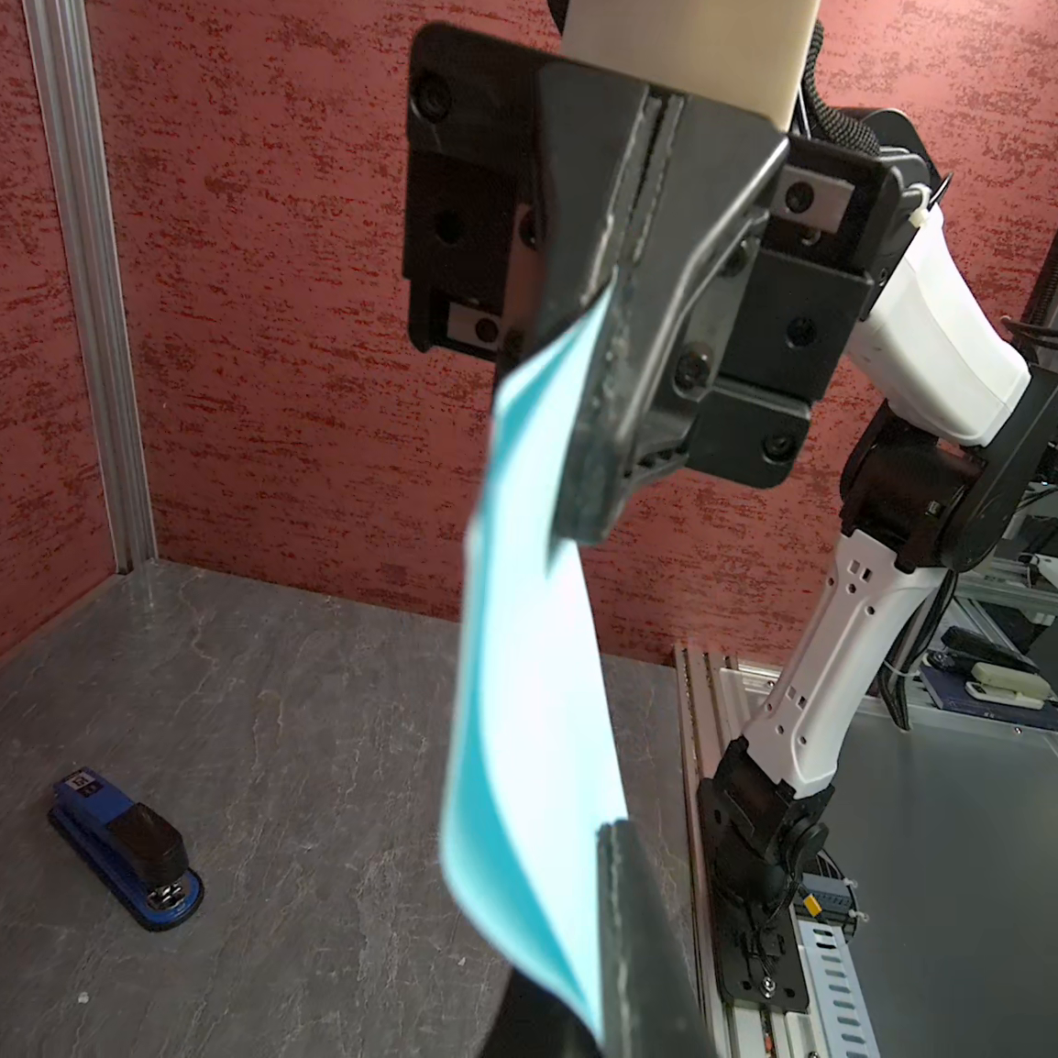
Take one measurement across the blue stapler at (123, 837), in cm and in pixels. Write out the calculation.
Actual size: about 14.9 cm
Edge pixels: (69, 775), (191, 914)
Apparent size = sqrt((191 - 69)^2 + (914 - 775)^2) = 185 px
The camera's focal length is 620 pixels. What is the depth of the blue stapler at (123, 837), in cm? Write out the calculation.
Distance = focal length * actual size / apparent size = 620 * 14.9 / 185 = 49.9 cm
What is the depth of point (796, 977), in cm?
49.7
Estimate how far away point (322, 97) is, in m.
0.62
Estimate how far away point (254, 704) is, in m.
0.65
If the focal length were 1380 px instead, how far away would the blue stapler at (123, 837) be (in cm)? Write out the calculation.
Distance = focal length * actual size / apparent size = 1380 * 14.9 / 185 = 111.1 cm
